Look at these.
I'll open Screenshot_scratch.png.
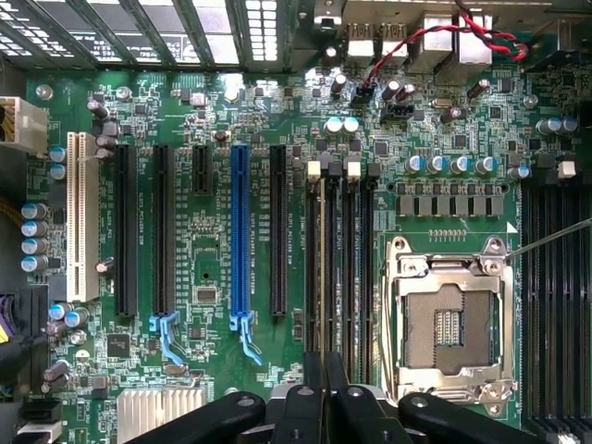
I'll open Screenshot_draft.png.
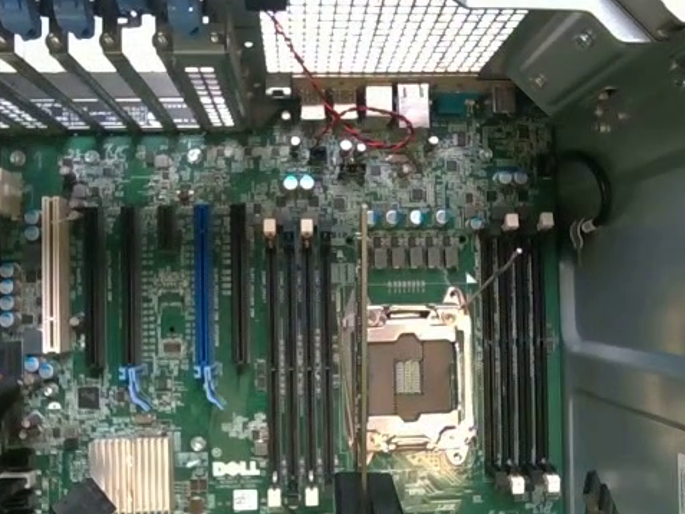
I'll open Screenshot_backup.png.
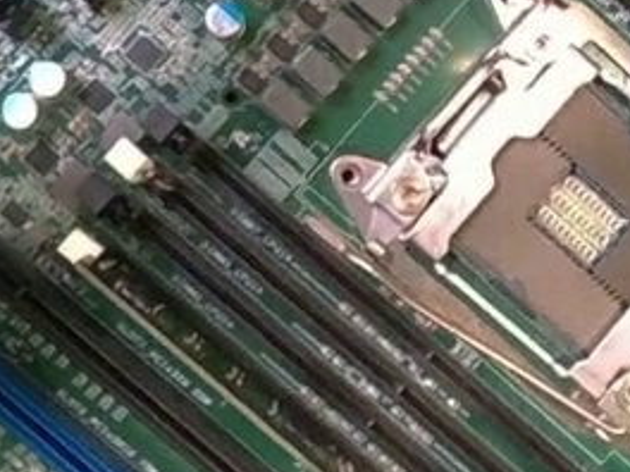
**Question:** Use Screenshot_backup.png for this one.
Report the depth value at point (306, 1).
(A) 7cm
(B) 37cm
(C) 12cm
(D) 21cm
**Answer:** D

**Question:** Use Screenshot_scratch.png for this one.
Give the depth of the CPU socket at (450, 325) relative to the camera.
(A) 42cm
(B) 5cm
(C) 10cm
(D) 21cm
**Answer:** D

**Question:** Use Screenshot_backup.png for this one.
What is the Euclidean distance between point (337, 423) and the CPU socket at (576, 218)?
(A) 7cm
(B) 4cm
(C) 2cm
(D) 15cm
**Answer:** A

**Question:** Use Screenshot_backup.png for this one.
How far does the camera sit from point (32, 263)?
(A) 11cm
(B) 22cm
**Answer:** B

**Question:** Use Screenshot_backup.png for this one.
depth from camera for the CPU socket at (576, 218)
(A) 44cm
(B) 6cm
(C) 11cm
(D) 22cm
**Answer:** D

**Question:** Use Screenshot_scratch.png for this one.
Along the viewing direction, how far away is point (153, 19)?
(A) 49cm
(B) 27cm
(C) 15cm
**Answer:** C

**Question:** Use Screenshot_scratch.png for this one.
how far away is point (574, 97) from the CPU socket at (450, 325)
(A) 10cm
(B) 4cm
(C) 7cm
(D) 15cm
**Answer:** D

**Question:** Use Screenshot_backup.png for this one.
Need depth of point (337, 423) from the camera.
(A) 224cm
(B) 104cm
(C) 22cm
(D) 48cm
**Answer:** C

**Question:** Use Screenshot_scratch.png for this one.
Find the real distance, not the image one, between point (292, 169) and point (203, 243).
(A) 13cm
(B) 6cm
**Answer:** B

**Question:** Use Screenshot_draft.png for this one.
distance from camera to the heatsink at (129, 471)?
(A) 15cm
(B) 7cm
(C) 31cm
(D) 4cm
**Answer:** C

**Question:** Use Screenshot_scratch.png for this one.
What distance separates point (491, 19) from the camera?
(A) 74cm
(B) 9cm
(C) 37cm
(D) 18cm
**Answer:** D

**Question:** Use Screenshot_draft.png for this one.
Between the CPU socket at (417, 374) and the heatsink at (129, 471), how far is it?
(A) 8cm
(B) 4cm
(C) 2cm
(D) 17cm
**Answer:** D

